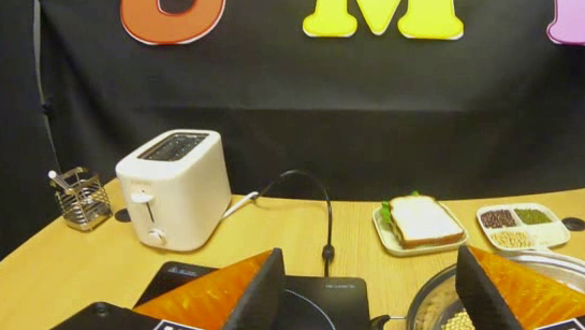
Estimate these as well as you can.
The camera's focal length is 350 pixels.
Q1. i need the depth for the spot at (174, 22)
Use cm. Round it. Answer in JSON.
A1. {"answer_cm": 68}

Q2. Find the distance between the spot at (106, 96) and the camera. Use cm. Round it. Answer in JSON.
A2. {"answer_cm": 75}

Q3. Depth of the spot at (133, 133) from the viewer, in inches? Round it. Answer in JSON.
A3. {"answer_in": 31}

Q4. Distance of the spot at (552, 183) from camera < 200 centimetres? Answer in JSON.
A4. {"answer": true}

